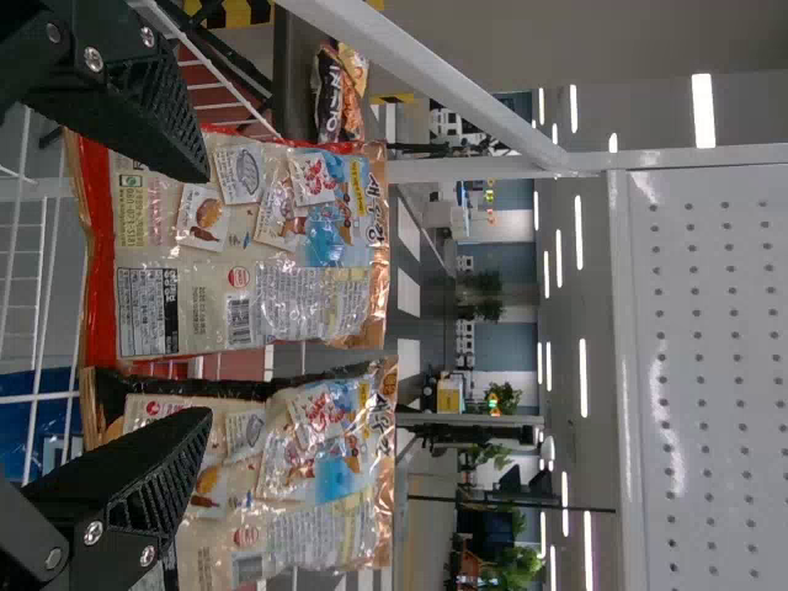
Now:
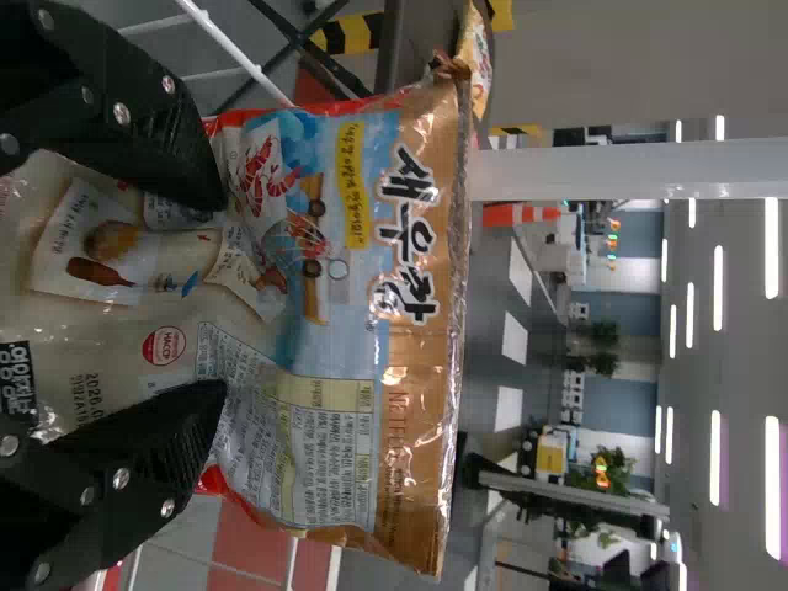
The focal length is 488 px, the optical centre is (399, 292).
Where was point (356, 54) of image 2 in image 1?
[238, 29]
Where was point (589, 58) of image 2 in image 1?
[451, 37]
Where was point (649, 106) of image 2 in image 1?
[504, 79]
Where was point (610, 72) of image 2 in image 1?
[470, 49]
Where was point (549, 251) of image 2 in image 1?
[434, 209]
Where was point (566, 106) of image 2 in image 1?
hidden
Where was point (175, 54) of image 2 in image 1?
hidden
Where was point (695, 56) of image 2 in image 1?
[535, 38]
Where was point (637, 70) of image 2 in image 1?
[491, 49]
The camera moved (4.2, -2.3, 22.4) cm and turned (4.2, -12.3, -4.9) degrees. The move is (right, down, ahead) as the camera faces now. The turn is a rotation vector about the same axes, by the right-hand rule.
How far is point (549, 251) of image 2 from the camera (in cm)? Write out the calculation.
Same point in image 1: (434, 209)
Lens distortion: small
Corrected for the turn = (434, 209) rotated by (-4.2, 12.3, 4.9) degrees = (547, 251)
Disparity in x = 547 - 549 = -2 px, too small to triangulate
Depth by eye ≈ 645.6 cm
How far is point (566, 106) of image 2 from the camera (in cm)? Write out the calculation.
Same point in image 1: hidden, so can't triangulate
Depth by eye ≈ 192.2 cm
